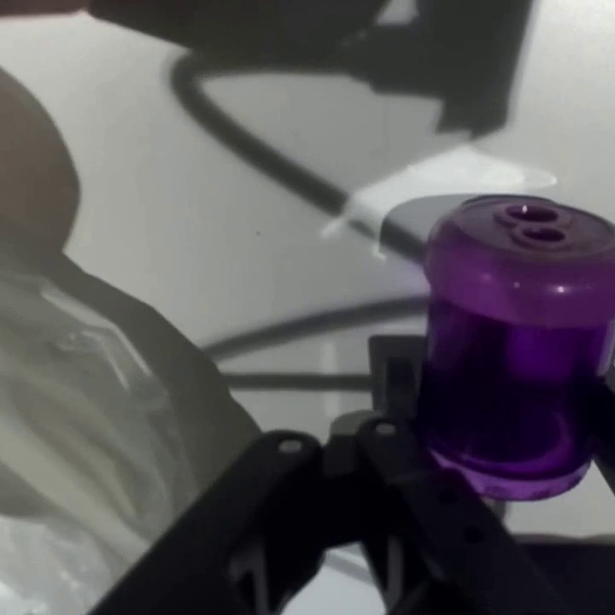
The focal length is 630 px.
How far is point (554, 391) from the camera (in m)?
0.14
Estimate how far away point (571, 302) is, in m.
0.12
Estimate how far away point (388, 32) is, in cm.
14.2
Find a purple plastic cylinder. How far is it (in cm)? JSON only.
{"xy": [532, 266], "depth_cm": 12.3}
